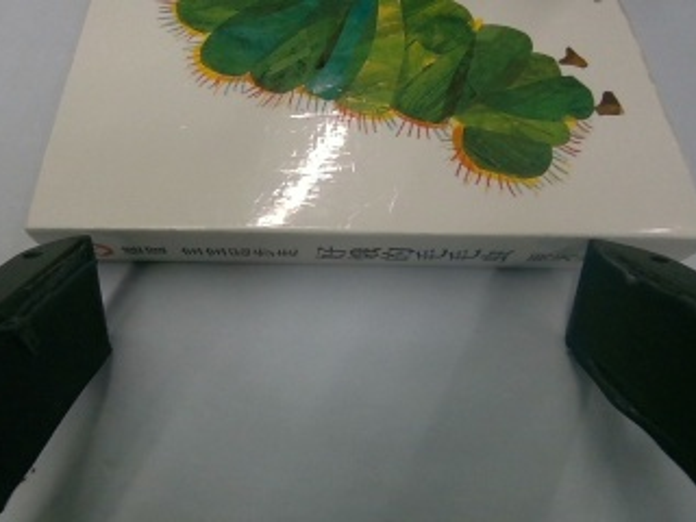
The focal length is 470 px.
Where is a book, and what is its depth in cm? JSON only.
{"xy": [368, 164], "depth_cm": 9.4}
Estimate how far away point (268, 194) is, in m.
0.09
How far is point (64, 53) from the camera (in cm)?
12.4
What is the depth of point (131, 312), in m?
0.10
